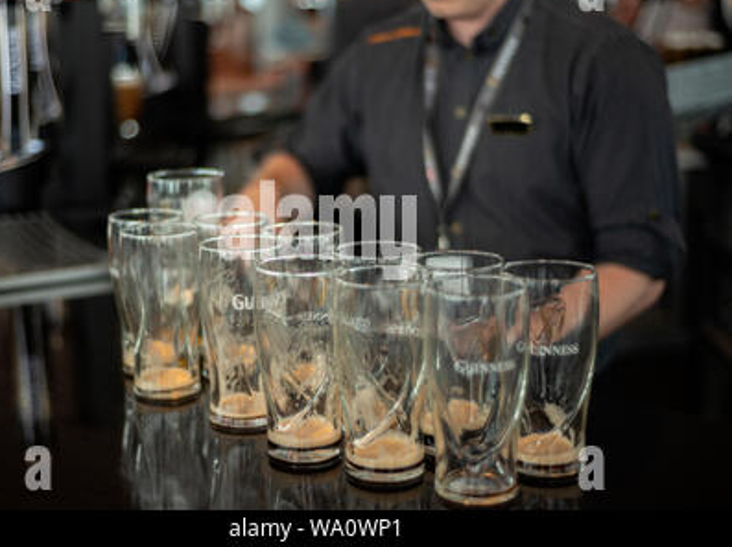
what depth is the dark shirt at (x=528, y=174) at
Use a full sentence. Answer: Along the camera's viewing axis, the dark shirt at (x=528, y=174) is 1.88 m out.
How far away from the viewer does the metal drip tray sit? Use a full sentence. Answer: In camera coordinates, the metal drip tray has a depth of 1.92 m.
Estimate the true distance between the empty pint glass at (x=476, y=384) and the metal drip tray at (x=23, y=258). Use a full sentence. Answer: The direct distance between the empty pint glass at (x=476, y=384) and the metal drip tray at (x=23, y=258) works out to 0.81 m.
Now determine: the black lanyard or the empty pint glass at (x=476, y=384), which is farther from the camera? Use a full sentence. Answer: From the camera's viewpoint, the farther of the black lanyard and the empty pint glass at (x=476, y=384) is the black lanyard.
